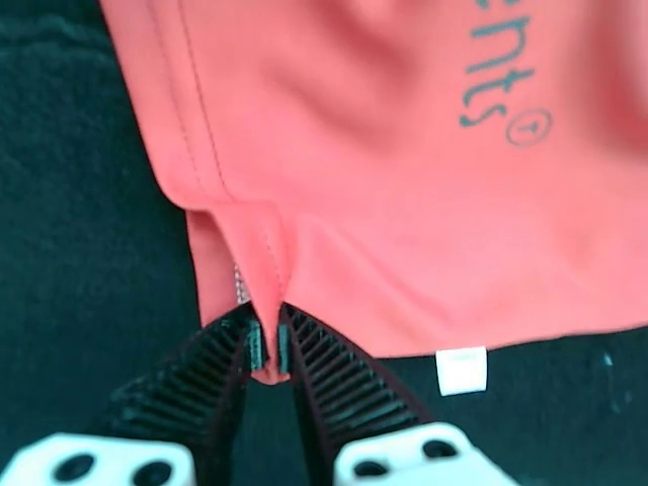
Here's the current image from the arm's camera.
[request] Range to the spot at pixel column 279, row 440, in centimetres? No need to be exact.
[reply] The depth is 19 centimetres.
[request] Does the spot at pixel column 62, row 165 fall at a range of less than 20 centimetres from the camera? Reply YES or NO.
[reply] YES.
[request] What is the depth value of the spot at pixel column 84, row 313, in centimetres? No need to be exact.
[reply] Its depth is about 16 centimetres.
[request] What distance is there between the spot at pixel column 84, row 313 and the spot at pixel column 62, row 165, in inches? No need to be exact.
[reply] Roughly 2 inches.
